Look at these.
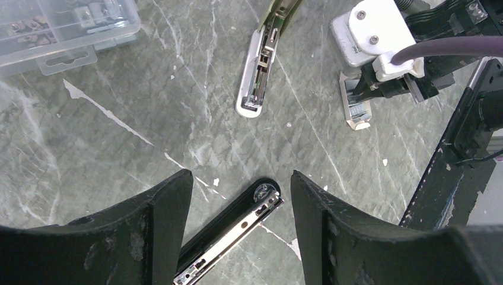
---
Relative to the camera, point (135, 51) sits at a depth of 26.1 cm.
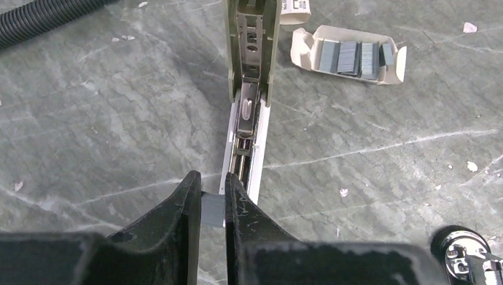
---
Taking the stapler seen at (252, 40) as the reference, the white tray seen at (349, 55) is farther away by 7.1 cm.
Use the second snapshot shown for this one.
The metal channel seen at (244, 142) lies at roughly 22.5 cm from the camera.
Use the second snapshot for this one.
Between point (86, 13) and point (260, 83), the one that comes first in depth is point (260, 83).
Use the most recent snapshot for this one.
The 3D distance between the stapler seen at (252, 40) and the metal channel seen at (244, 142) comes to 7.7 cm.
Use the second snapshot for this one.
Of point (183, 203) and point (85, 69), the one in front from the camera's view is point (183, 203).
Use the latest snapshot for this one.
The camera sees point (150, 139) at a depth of 25.2 cm.
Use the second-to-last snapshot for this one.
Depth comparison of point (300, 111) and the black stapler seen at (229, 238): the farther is point (300, 111).
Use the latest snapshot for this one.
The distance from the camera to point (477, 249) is 22.8 cm.
